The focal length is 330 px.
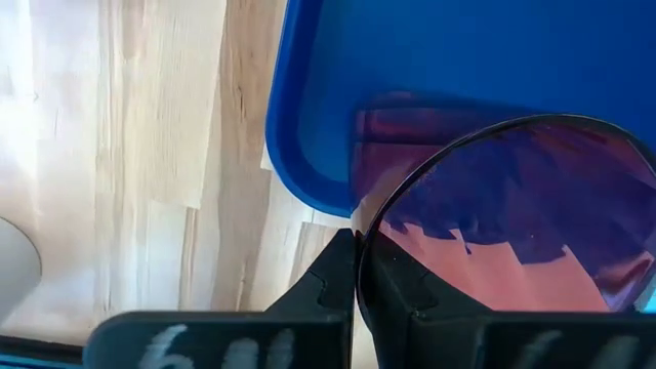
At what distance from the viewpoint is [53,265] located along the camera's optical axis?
0.300m

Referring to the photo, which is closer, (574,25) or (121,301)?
(574,25)

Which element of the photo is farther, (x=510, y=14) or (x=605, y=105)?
(x=605, y=105)

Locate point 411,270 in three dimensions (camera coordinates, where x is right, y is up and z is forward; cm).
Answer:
(1.8, -1.9, 7.5)

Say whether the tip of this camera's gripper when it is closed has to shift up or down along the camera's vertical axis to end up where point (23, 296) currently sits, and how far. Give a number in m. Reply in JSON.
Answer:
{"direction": "down", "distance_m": 0.076}

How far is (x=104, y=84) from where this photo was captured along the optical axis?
0.253 metres

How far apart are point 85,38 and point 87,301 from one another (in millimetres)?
236

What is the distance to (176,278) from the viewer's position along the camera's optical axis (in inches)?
12.19

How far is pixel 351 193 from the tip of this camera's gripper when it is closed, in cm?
16.2

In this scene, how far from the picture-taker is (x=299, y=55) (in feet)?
0.797

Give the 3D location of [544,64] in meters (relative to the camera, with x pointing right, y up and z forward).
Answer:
(0.171, 0.098, 0.262)

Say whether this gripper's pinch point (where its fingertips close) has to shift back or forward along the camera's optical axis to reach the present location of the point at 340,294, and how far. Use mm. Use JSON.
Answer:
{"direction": "back", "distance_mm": 46}

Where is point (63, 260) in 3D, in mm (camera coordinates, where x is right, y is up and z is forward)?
(-243, -67, 299)

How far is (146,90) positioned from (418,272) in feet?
0.856

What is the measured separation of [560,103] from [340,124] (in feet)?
0.599

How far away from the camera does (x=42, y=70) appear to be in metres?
0.248

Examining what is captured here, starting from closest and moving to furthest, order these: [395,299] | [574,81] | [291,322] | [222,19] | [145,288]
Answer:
[291,322]
[395,299]
[222,19]
[574,81]
[145,288]

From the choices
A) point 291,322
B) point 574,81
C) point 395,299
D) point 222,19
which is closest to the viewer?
point 291,322

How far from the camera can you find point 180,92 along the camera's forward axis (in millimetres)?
257

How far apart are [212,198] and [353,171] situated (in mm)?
123

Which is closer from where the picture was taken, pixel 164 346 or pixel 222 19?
pixel 164 346

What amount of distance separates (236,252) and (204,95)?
13.9 cm

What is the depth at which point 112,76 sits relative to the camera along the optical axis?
9.88 inches

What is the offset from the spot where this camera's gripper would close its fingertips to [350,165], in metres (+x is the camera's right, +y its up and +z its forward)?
(0.006, 0.037, 0.166)

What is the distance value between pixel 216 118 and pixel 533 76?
0.256m

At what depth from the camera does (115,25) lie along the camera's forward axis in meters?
0.240

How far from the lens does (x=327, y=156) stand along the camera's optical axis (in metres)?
0.276
